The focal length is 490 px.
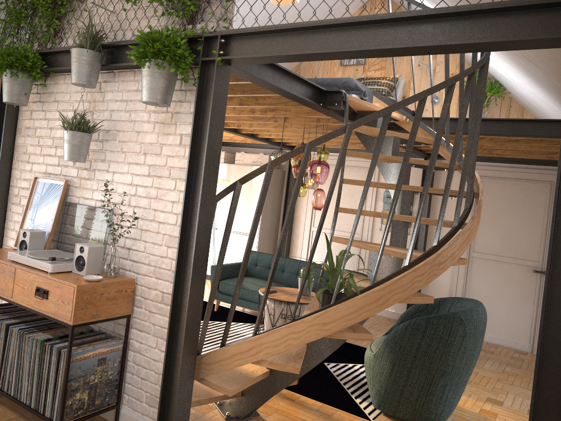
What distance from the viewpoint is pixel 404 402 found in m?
3.62

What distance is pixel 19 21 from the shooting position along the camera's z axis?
3848 mm

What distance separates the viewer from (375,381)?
378 centimetres

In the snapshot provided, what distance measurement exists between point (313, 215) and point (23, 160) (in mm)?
4730

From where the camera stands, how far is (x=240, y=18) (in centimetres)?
660

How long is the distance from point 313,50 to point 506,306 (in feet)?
17.0

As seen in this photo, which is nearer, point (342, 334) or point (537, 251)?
point (342, 334)

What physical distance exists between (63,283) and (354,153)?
228 cm

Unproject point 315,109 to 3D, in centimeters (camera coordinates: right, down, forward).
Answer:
(30, -67, 407)

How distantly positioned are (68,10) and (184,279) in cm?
235

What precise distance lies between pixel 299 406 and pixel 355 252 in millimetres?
3873

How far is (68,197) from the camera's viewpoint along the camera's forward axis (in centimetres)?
362

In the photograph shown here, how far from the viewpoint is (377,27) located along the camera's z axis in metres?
2.35

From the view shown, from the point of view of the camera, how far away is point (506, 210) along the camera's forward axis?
6345 mm

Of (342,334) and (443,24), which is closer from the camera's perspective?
(443,24)

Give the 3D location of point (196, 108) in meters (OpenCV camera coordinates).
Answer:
(-0.50, -0.48, 2.89)

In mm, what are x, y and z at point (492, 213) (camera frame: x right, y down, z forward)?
(2811, 313, 6428)

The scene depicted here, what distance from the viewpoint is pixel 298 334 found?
2.73 meters

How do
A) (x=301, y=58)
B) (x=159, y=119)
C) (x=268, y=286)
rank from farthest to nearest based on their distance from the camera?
1. (x=159, y=119)
2. (x=268, y=286)
3. (x=301, y=58)

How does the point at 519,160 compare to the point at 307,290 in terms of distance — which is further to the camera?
the point at 519,160

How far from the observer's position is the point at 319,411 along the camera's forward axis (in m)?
3.70

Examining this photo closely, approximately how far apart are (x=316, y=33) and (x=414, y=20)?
0.52m

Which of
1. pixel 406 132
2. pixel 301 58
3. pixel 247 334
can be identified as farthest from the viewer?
pixel 247 334
